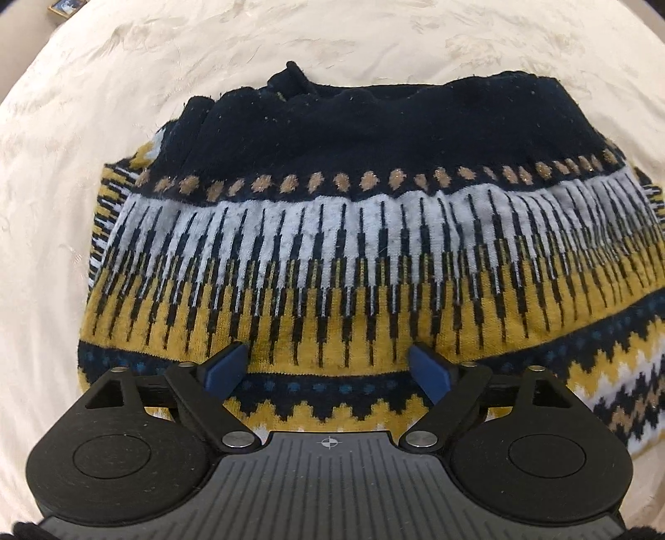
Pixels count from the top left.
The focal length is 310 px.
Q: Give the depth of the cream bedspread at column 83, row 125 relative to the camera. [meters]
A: It's about 0.203 m away.
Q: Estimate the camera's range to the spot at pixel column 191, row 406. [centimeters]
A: About 7.3 cm from the camera.
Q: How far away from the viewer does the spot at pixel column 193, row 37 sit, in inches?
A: That's 8.4 in.
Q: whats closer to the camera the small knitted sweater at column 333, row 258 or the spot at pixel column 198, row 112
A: The small knitted sweater at column 333, row 258 is the nearer one.
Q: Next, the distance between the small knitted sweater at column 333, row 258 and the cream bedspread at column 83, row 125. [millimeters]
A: It comes to 285 mm.
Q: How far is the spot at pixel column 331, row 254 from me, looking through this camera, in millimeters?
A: That's 153 mm.
